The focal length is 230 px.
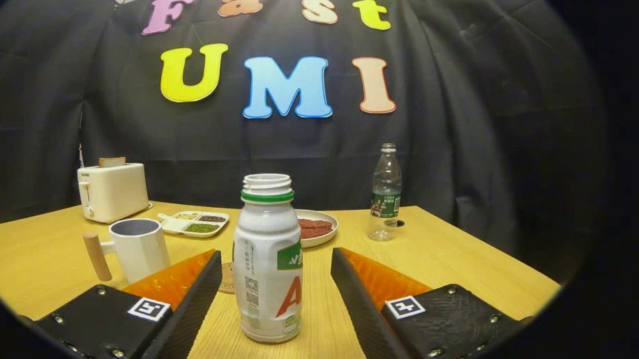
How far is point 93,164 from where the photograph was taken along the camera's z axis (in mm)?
681

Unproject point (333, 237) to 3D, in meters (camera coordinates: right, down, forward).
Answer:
(0.034, 0.148, 0.498)

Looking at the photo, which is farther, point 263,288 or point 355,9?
point 355,9

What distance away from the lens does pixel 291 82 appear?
79.2 cm

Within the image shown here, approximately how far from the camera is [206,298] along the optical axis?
97 millimetres

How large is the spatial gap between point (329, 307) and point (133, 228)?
0.280m

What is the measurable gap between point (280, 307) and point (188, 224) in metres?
0.400

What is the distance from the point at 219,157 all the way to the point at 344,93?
0.559 meters

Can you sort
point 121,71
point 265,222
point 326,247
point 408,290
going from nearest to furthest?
point 408,290 < point 265,222 < point 326,247 < point 121,71

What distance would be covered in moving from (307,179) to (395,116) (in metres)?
0.458

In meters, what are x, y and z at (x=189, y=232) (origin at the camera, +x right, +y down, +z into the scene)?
(-0.265, 0.134, 0.411)

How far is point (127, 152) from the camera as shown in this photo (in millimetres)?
720

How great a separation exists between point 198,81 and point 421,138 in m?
0.947

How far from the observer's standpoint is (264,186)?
0.149m

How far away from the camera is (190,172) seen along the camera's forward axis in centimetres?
77.5

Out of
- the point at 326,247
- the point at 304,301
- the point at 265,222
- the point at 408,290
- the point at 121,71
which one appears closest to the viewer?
the point at 408,290

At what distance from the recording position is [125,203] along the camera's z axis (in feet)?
1.471

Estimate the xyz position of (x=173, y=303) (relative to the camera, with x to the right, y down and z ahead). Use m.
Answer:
(-0.059, 0.064, 0.070)

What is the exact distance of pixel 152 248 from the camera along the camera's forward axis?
0.646ft

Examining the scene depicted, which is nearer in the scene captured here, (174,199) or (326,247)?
(326,247)

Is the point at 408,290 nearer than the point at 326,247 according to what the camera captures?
Yes

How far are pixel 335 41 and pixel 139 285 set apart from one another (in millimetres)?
1040

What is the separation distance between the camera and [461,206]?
799 millimetres
